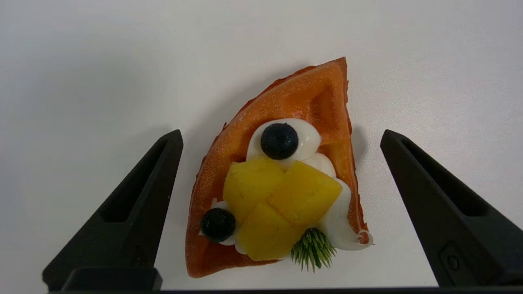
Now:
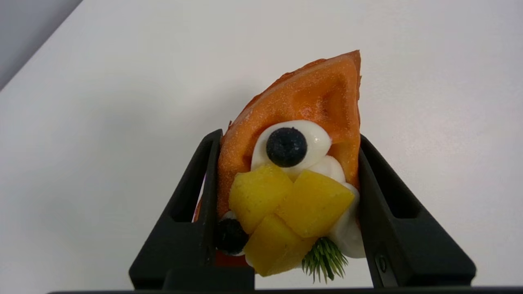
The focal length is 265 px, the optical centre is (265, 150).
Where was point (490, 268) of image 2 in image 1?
out of view
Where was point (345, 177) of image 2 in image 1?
moved
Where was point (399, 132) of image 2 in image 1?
[478, 151]
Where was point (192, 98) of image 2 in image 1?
[194, 72]
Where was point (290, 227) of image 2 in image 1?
moved
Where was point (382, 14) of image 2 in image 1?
out of view
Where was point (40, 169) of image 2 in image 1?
out of view
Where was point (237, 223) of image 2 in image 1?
on the gripper
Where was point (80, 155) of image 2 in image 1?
[12, 141]
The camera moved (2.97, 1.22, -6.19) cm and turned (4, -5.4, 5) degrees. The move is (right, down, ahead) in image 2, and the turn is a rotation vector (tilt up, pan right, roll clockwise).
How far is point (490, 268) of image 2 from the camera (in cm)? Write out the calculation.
In image 1: out of view, so can't triangulate
Depth ~ 18.9 cm
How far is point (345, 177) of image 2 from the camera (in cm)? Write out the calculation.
In image 1: it moved, so can't triangulate
Depth ~ 10.3 cm
